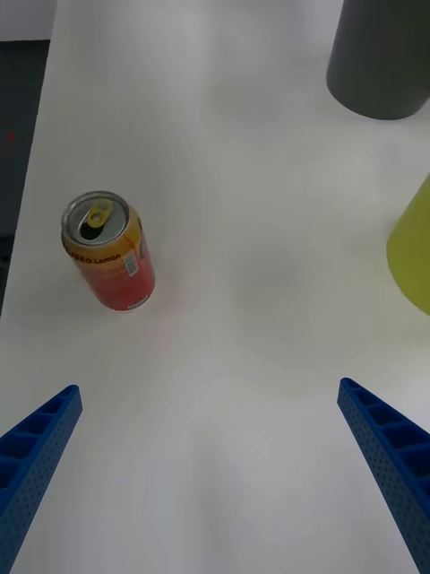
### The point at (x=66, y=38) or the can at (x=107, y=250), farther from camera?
the point at (x=66, y=38)

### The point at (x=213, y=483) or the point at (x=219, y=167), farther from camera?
the point at (x=219, y=167)

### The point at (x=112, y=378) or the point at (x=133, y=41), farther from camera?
the point at (x=133, y=41)

